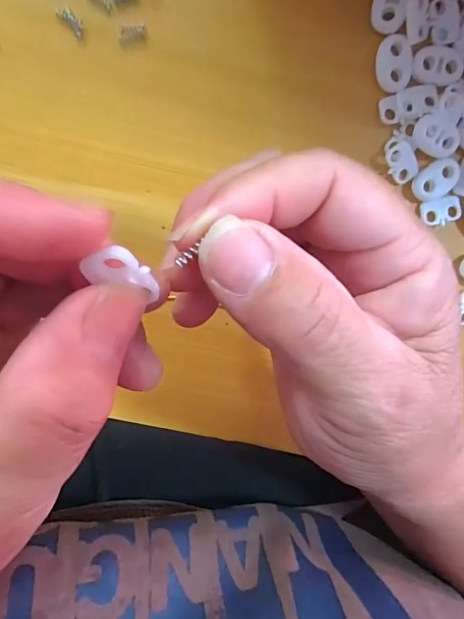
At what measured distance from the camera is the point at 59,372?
0.09 m

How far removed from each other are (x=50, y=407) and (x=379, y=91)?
0.19 meters

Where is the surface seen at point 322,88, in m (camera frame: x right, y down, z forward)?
(0.041, -0.100, 0.197)

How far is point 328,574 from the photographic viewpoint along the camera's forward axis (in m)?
0.17

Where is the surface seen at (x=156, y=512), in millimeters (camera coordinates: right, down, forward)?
(-32, 86, 183)

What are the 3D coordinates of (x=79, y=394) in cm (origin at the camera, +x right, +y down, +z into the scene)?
(-3.1, 1.8, 8.9)

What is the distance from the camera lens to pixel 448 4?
185mm

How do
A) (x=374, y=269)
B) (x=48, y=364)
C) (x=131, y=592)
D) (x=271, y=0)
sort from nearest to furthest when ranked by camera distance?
1. (x=48, y=364)
2. (x=374, y=269)
3. (x=131, y=592)
4. (x=271, y=0)

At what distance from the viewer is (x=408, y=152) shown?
0.20 m

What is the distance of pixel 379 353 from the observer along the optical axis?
0.10 metres

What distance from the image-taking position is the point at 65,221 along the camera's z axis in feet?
0.26

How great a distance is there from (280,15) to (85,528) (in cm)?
22.6

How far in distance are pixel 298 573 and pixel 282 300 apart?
12.7 cm

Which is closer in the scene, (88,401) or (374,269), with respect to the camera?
(88,401)

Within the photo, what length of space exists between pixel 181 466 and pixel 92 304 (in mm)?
157

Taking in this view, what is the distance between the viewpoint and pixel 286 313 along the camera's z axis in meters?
0.09

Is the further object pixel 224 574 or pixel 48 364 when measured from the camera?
pixel 224 574

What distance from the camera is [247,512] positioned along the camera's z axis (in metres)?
0.19

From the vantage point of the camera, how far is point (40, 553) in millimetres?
153

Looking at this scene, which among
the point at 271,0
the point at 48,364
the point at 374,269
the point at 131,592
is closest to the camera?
the point at 48,364

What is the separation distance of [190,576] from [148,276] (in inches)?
5.05

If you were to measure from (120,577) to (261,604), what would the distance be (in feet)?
0.17
